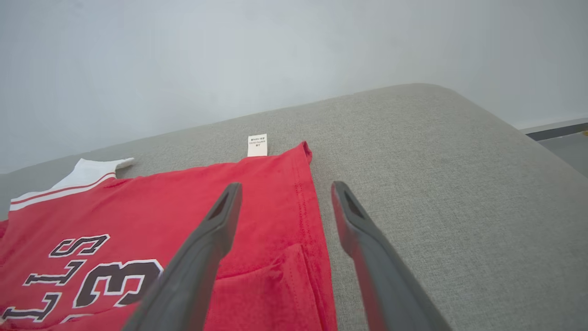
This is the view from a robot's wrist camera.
Operator: Estimate the camera's range to the spot at pixel column 396, row 231. No need to be exact.
Robot: About 0.19 meters.
Operator: closer one? the spot at pixel column 403, row 134 / the spot at pixel column 105, row 57
Robot: The spot at pixel column 403, row 134.
Operator: how far away is the spot at pixel column 393, row 190 from the camera in this shot
No need to be exact.
Robot: About 0.22 meters.
Operator: Quick sanity check: the spot at pixel column 477, row 133 more than 0.11 meters out from the camera?
Robot: Yes.
Operator: Who is nearer to the camera, the spot at pixel column 513, row 220 or the spot at pixel column 55, row 13?
Robot: The spot at pixel column 513, row 220.
Operator: I'm wondering how far the spot at pixel column 513, row 220 is from the spot at pixel column 477, row 133. No need to be exact.
Robot: About 0.14 meters.
